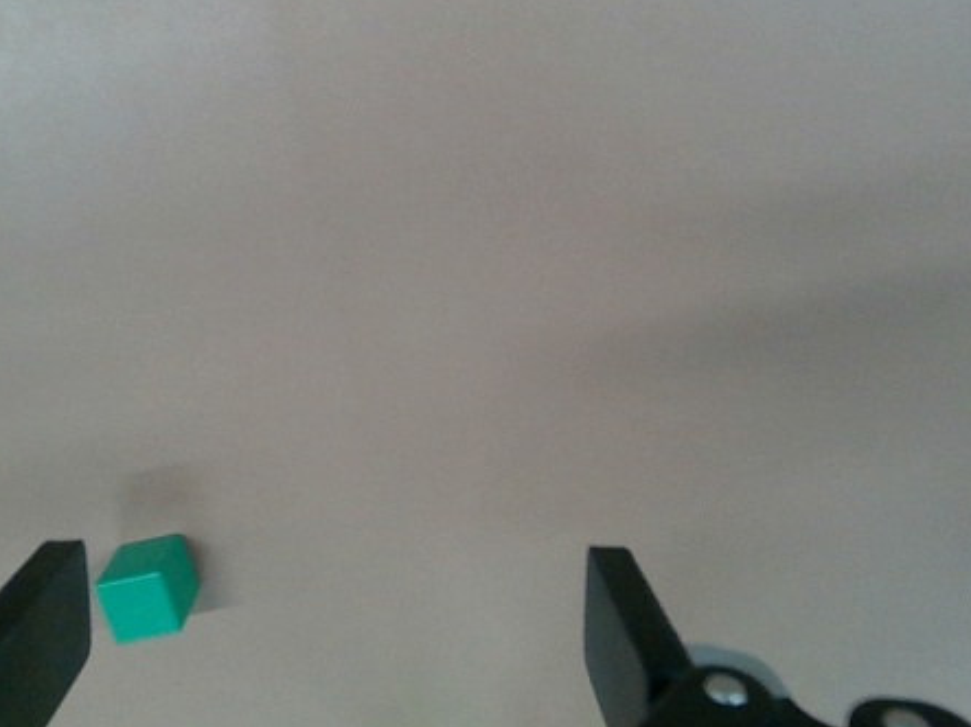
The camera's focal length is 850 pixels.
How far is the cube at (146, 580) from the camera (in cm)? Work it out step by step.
True size ≈ 6.5 cm
Edges: (138, 541), (158, 635)
Size in pixels = √((158 - 138)² + (635 - 541)²) = 96 px
Distance = focal length × true size / size in pixels = 850 × 6.5 / 96 = 57.6 cm
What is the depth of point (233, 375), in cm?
57.6
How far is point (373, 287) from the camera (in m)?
0.558
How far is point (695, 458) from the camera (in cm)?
57.3
